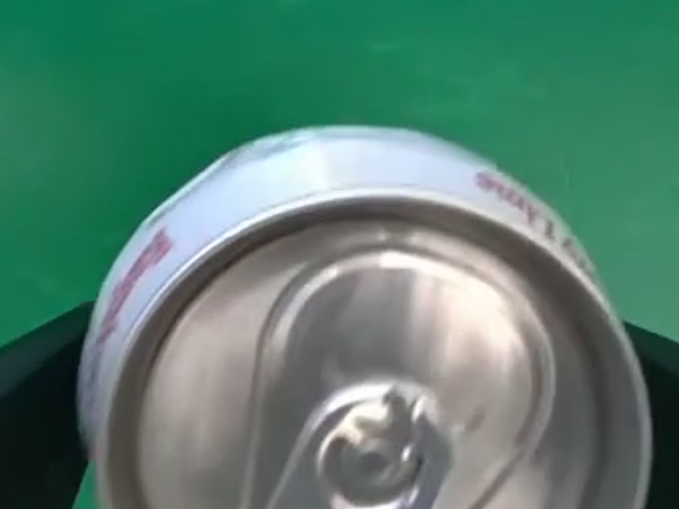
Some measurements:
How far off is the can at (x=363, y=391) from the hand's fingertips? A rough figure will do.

4cm

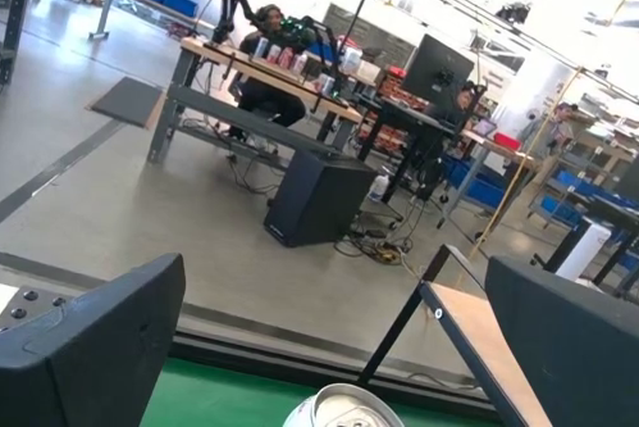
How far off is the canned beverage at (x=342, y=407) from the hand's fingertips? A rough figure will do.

30cm

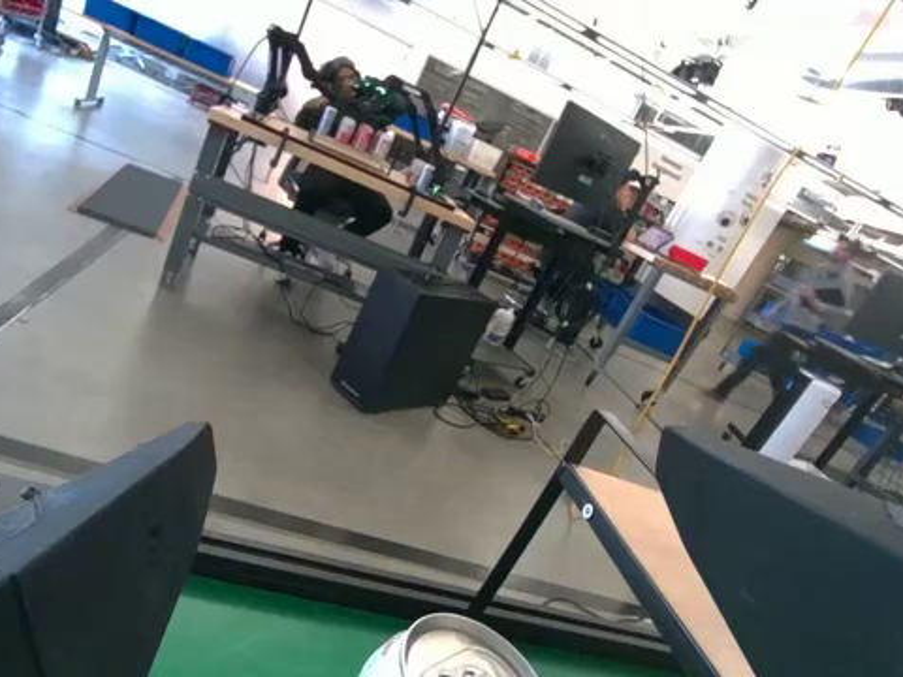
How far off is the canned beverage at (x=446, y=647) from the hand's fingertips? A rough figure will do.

30cm

